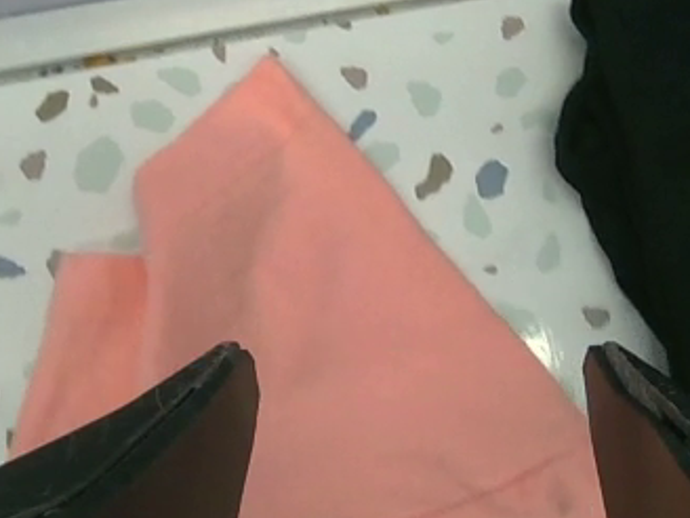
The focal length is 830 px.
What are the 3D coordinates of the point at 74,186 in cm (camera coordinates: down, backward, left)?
(-2.6, -30.7, 9.6)

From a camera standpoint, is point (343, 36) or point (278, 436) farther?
point (343, 36)

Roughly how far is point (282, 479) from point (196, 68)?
0.507ft

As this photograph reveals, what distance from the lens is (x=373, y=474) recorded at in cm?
29.4

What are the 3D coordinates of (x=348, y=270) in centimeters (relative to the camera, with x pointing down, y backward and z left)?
(0.4, -30.6, -0.2)

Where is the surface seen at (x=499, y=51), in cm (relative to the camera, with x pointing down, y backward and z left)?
(-8.3, -32.7, -6.2)

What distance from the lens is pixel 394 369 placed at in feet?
0.987

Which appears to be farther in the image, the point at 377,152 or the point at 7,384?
the point at 377,152

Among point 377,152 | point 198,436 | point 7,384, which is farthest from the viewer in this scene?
point 377,152

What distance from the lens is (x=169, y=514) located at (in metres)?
0.104

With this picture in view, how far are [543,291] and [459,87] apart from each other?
86 millimetres

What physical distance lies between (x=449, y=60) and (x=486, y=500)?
168mm

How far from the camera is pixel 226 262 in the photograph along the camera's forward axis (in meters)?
0.304

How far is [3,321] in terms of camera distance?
0.973ft

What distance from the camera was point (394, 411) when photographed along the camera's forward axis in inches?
11.74

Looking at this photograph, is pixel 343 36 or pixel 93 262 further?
pixel 343 36

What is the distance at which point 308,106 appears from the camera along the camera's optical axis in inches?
12.41

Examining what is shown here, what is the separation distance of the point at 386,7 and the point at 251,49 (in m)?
0.057

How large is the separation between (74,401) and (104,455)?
0.210 metres

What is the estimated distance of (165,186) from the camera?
1.010 feet

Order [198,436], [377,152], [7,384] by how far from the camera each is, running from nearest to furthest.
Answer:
[198,436], [7,384], [377,152]

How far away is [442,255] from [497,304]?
27 mm

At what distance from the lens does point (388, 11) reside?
13.00 inches
